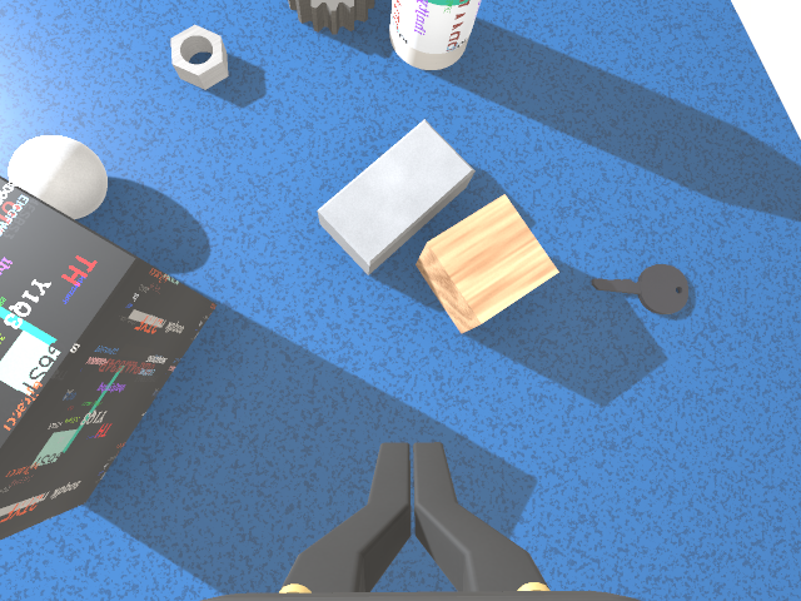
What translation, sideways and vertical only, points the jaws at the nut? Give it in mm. 116 mm left, 115 mm up
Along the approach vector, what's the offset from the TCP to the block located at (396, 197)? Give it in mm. 148 mm
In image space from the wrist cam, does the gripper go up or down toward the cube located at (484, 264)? Up
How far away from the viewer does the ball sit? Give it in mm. 232 mm
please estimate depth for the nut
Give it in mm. 281 mm
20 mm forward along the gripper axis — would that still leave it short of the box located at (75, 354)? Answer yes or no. Yes
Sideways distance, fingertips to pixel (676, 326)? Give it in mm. 148 mm right
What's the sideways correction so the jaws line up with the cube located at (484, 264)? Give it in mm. 34 mm right
